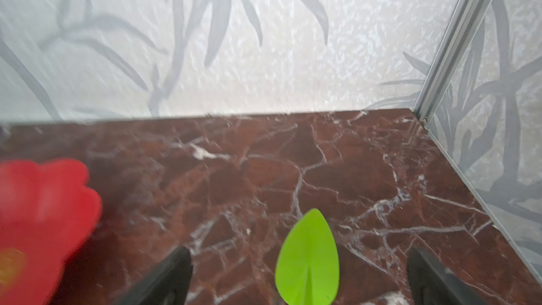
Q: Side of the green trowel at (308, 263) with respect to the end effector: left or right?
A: Right.
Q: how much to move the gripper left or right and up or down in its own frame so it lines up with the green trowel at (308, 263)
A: 1.6 cm right, 15.9 cm down.
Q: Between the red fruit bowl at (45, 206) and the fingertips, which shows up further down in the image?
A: The fingertips.
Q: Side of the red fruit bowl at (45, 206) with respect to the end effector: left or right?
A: Left.
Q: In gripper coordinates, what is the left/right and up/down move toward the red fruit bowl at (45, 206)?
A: 33.4 cm left, 13.0 cm down.
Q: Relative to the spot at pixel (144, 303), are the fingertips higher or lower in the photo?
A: Higher.
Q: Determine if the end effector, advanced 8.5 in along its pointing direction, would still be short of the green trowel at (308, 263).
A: No.
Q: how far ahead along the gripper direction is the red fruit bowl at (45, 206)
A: 16.3 cm.
